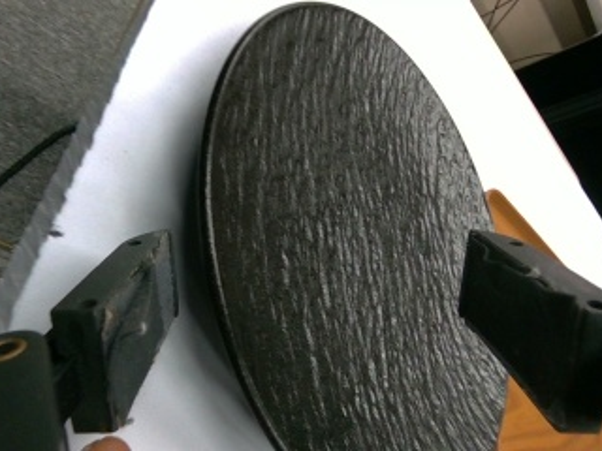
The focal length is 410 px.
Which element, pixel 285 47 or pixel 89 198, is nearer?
pixel 89 198

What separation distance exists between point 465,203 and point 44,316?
215 mm

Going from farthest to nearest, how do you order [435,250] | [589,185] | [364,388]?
[589,185] → [435,250] → [364,388]

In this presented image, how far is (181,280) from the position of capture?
0.384 ft

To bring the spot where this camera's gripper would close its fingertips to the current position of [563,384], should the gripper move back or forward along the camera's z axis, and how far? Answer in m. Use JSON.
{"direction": "back", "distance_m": 0.044}

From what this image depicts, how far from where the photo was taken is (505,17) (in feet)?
4.452

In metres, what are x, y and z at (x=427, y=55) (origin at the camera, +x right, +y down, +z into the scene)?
(0.093, -0.126, 0.303)

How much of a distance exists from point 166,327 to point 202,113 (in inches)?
3.08

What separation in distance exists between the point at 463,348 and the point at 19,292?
0.615ft

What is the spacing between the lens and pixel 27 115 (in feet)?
2.277

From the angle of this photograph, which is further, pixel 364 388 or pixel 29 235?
pixel 364 388

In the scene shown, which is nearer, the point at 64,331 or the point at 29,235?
the point at 64,331

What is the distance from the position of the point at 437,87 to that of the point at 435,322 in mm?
189

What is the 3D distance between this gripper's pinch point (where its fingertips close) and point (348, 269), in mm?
45

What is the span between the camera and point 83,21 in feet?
2.656

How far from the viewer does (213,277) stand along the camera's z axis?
0.087 m

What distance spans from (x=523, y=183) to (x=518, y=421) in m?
0.267

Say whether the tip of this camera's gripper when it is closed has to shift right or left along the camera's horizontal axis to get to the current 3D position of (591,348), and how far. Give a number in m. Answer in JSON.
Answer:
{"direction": "right", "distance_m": 0.040}

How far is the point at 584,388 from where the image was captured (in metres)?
0.068

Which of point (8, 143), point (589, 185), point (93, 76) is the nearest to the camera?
point (8, 143)

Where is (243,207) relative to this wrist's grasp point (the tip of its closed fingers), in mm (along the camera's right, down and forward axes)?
(-23, -13, 4)

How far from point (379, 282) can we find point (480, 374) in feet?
0.284

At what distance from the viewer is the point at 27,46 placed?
717 millimetres

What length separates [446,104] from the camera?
31.2 cm

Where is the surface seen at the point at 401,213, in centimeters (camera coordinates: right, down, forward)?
(4.7, -0.6, 19.2)

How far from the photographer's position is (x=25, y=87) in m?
0.701

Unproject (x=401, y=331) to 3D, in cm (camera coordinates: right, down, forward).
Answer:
(4.2, 4.4, 17.2)
